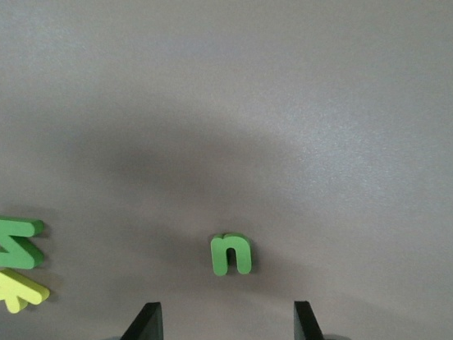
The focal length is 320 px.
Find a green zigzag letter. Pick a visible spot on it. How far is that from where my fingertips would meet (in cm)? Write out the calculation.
Where the fingertips would meet: pixel (227, 314), depth ≈ 16.4 cm
Green zigzag letter: pixel (16, 252), depth ≈ 19.0 cm
Ahead = object depth − fingertip depth = 19.0 − 16.4 = 2.6 cm
Right of the fingertips ≈ -13.0 cm
Down from the fingertips ≈ -2.7 cm
Distance = √(ahead² + right² + down²) = √(2.6² + (-13.0)² + (-2.7)²) = 13.5 cm
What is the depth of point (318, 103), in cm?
18.3
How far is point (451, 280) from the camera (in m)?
0.20
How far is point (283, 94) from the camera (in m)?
0.18
